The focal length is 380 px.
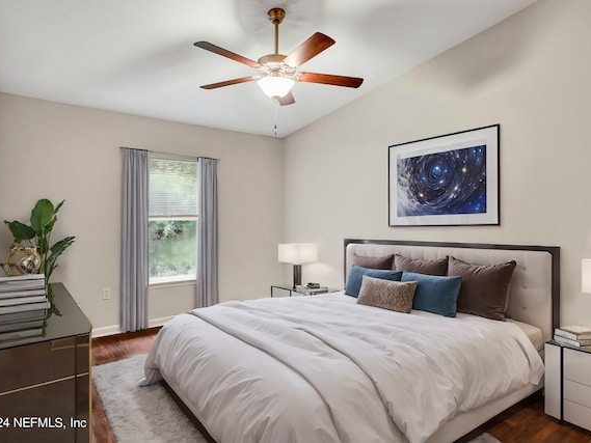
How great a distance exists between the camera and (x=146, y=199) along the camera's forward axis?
463 cm

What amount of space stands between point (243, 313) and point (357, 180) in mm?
2316

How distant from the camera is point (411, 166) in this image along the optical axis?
382 centimetres

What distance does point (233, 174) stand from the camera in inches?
210

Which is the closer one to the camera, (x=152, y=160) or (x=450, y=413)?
(x=450, y=413)

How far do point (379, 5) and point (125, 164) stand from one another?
328 centimetres

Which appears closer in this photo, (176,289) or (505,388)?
(505,388)

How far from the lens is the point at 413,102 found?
383 centimetres

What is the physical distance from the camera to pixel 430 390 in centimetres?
189

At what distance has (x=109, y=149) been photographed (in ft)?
14.5

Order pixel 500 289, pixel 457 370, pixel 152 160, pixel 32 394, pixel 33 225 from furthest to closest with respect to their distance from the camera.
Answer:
pixel 152 160
pixel 33 225
pixel 500 289
pixel 457 370
pixel 32 394

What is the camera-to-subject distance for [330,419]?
5.08 ft

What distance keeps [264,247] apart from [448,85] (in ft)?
10.8

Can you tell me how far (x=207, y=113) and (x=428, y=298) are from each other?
3.35 metres

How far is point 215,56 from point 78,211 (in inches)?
92.6

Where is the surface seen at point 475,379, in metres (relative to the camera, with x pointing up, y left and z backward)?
(-0.91, -1.03, -2.13)

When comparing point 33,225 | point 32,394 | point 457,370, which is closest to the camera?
point 32,394

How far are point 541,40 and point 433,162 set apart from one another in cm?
125

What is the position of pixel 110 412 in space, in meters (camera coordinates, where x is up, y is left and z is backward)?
(-1.31, 1.27, -2.61)

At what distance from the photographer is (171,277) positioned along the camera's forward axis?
4986 mm

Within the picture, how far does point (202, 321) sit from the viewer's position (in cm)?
277

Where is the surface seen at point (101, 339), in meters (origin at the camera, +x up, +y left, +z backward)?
(-1.33, 2.18, -4.28)

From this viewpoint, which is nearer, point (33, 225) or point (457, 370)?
point (457, 370)
